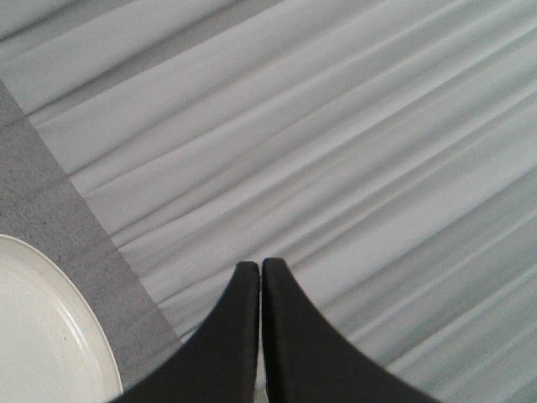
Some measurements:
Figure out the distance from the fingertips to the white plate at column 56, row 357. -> ~31.3 centimeters
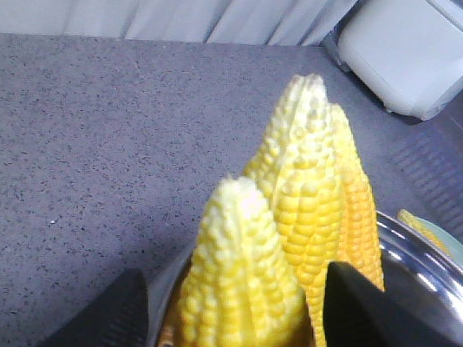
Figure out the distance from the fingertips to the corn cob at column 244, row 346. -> ~1.5 centimeters
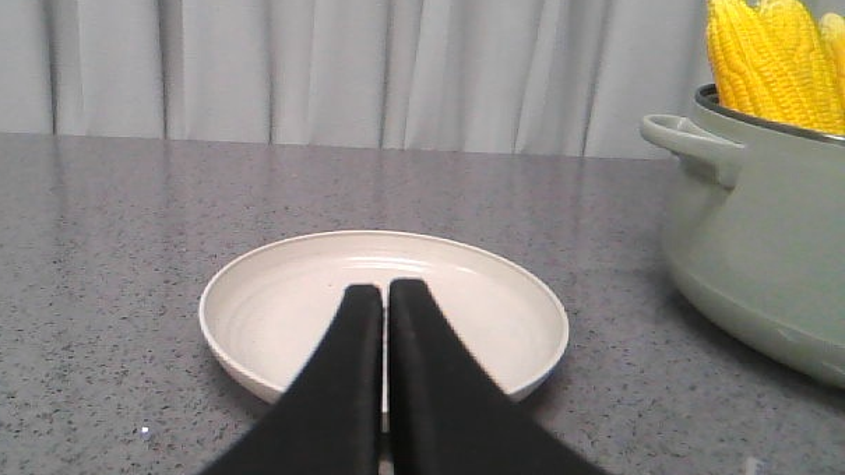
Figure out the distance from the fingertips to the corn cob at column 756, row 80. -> ~38.9 centimeters
